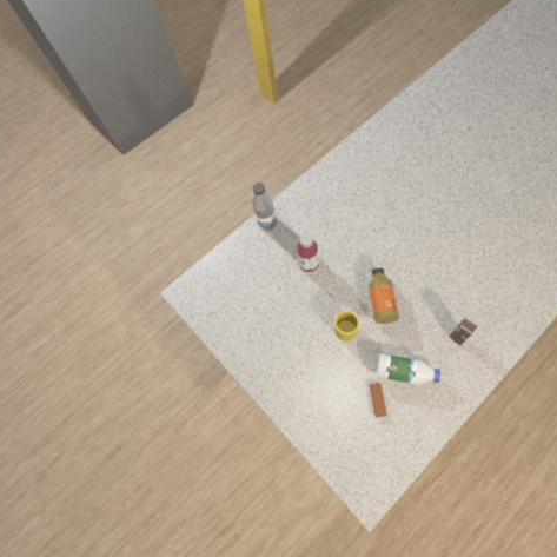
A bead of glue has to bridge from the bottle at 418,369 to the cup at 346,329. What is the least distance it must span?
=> about 7 centimetres
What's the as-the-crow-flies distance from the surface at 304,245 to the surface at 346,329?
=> about 23 centimetres
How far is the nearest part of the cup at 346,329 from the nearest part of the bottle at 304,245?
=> about 15 centimetres
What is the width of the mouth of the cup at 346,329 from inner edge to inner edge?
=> about 5 centimetres
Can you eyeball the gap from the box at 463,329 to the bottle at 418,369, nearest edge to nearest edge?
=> about 8 centimetres
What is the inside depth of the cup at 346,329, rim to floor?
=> about 6 centimetres
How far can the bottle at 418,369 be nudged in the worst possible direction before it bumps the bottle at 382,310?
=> about 8 centimetres
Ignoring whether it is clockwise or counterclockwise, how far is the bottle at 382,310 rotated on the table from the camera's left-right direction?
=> about 86 degrees
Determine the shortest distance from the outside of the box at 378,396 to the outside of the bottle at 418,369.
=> about 1 centimetre
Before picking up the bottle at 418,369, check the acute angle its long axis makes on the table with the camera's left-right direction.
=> about 12 degrees
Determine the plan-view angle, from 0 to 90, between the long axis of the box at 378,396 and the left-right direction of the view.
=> about 84 degrees
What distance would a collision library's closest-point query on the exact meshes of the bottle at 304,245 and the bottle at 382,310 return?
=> about 14 centimetres
